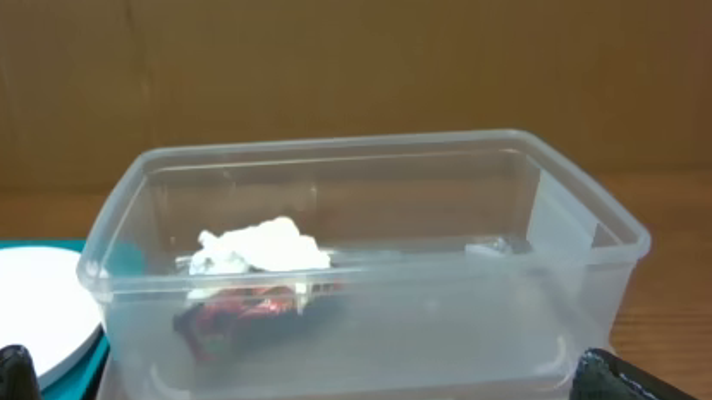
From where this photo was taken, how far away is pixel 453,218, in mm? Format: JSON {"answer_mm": 487}
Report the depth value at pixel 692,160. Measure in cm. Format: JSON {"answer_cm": 67.1}
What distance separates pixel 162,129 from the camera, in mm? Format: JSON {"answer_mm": 593}
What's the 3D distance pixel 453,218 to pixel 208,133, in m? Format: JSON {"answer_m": 0.283}
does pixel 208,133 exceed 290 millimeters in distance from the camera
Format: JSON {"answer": true}
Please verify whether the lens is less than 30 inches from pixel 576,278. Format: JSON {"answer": true}
